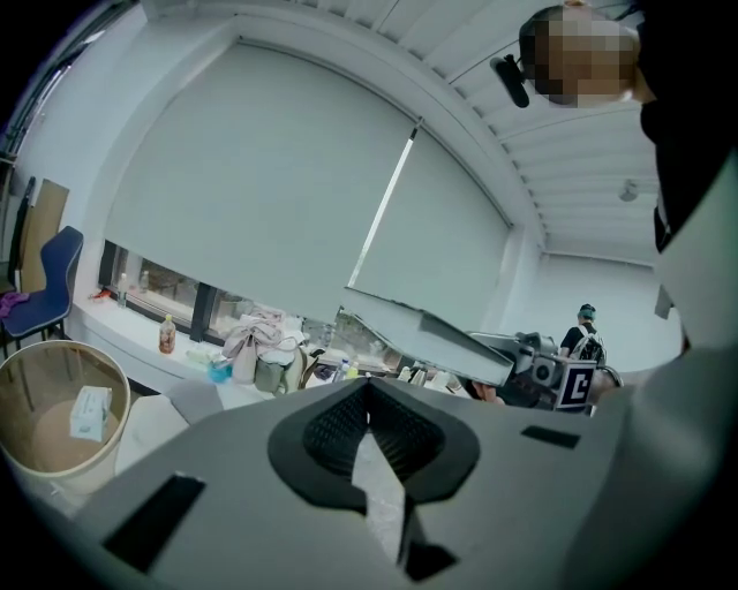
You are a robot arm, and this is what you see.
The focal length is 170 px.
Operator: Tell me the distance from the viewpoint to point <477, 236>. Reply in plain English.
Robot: Relative to the camera, point <477, 236> sits at a depth of 95.1 cm.
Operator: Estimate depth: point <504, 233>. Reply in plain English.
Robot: Point <504, 233> sits 96.2 cm from the camera.
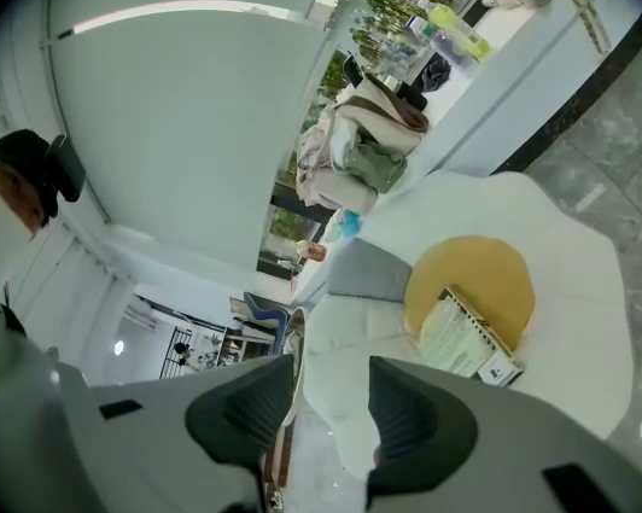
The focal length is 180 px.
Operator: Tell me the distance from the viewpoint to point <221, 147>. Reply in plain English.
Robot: Relative to the camera, point <221, 147> sits at a depth of 73.8 cm.
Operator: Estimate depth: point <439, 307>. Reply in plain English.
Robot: Point <439, 307> sits 38.2 cm from the camera.
